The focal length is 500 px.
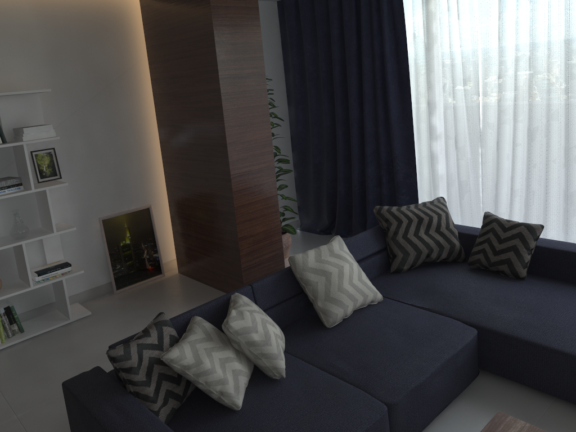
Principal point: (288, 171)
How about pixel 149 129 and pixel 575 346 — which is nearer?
pixel 575 346

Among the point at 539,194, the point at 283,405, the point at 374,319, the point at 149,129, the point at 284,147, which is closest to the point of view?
the point at 283,405

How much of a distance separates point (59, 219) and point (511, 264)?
3449 millimetres

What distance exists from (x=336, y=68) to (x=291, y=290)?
2644 millimetres

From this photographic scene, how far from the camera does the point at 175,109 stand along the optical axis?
422cm

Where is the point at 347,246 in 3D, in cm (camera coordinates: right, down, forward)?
(41, 51, 340)

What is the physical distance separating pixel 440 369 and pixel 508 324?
0.54 m

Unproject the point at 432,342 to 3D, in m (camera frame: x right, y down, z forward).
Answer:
(0.75, 0.89, 2.59)

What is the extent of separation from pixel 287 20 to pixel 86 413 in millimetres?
4238

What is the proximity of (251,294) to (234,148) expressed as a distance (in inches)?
53.8

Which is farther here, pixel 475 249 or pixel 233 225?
pixel 233 225

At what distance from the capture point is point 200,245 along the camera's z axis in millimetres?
4359

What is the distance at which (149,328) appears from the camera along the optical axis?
230 centimetres

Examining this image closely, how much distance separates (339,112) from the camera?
5.00m

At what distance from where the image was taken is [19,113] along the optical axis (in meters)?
3.81

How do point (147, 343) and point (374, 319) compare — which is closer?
point (147, 343)

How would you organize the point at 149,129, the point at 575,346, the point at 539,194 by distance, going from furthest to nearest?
the point at 149,129 → the point at 539,194 → the point at 575,346

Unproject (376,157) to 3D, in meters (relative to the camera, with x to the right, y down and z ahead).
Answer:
(0.86, -0.14, 4.83)

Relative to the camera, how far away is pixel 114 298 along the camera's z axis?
4317mm

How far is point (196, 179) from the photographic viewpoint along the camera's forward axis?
420 cm

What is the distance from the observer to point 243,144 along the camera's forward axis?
3883 mm

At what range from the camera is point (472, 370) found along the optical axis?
2.67 m

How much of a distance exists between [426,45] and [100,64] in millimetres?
2779
